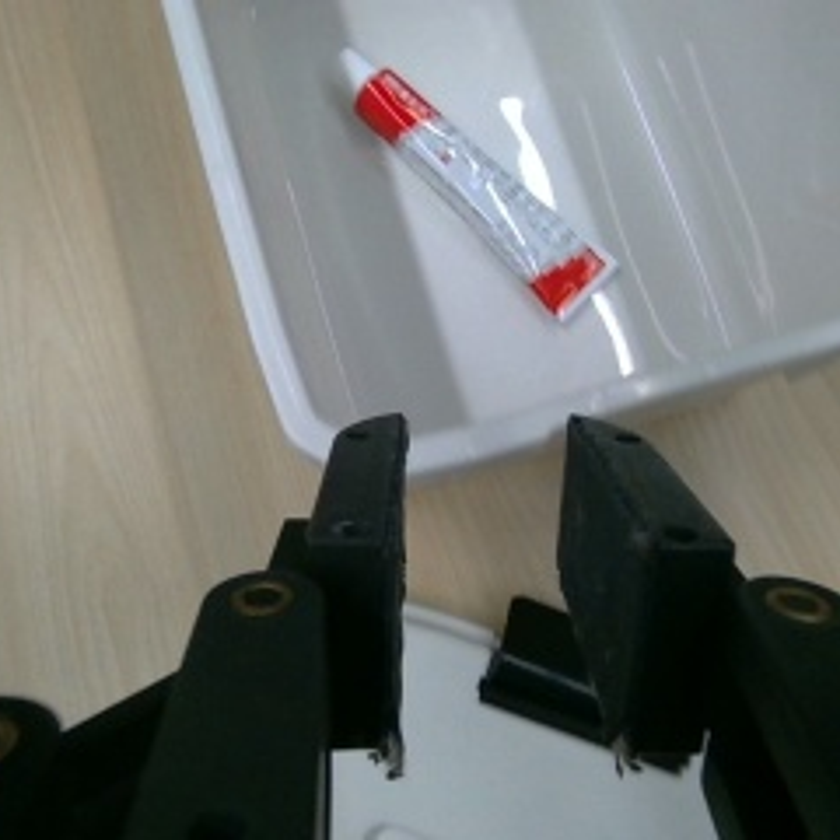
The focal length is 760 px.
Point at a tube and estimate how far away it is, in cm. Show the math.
Location: (474, 180)
Opposite edges: (345, 53), (588, 295)
Size in the image = sqrt((588 - 345)^2 + (295 - 53)^2) = 343 px
Physical size: about 14.0 cm
Depth = focal length * physical size / size in the image = 760 * 14.0 / 343 = 31.0 cm
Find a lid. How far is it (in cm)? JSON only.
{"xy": [456, 771], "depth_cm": 24.1}
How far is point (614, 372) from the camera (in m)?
0.295
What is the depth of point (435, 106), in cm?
31.5
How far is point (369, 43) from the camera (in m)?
0.321
